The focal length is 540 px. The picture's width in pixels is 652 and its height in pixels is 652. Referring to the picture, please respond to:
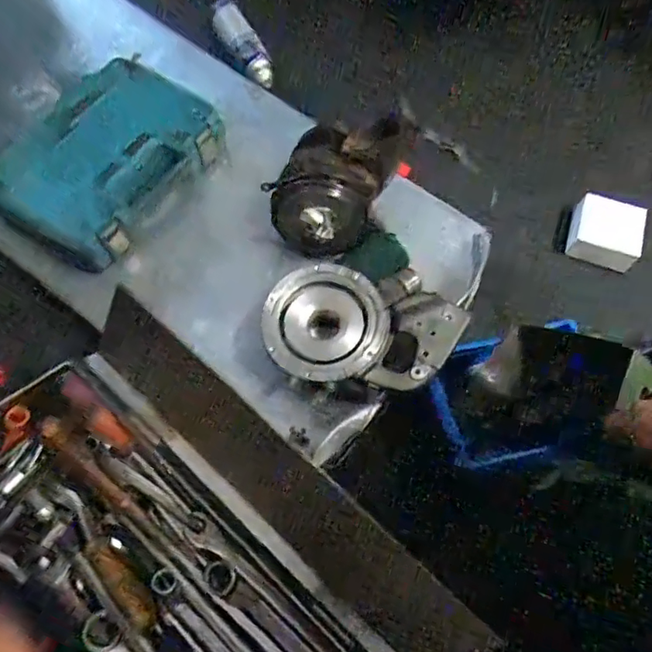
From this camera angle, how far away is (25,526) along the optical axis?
49.3 centimetres

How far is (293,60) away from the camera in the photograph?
2.512 feet

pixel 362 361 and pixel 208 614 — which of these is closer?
pixel 208 614

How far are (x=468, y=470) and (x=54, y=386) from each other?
1.351 ft

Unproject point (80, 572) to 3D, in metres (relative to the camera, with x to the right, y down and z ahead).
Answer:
(-0.216, 0.218, 0.477)

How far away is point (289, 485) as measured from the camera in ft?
1.752

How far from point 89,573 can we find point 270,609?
16.2 centimetres

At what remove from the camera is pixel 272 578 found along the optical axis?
1.590 ft

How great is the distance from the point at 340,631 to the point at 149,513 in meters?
0.200

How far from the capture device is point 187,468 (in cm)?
52.0

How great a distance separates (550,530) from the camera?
0.483 metres

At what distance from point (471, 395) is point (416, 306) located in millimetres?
109

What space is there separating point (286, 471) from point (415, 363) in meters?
0.170

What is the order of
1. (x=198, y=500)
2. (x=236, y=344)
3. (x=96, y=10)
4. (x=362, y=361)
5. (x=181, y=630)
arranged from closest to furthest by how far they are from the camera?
(x=181, y=630) → (x=198, y=500) → (x=362, y=361) → (x=236, y=344) → (x=96, y=10)

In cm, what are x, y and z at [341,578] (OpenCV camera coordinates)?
(1.4, 23.1, 49.4)

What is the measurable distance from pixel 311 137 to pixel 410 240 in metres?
0.185

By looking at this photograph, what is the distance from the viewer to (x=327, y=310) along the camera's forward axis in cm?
58.8

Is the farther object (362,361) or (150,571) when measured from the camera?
(362,361)

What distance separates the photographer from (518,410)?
0.552 metres

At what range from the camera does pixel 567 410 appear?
0.539 meters

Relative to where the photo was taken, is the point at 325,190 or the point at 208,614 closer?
the point at 208,614

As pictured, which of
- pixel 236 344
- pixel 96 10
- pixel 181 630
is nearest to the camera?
pixel 181 630

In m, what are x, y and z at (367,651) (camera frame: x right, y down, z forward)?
(0.036, 0.281, 0.466)
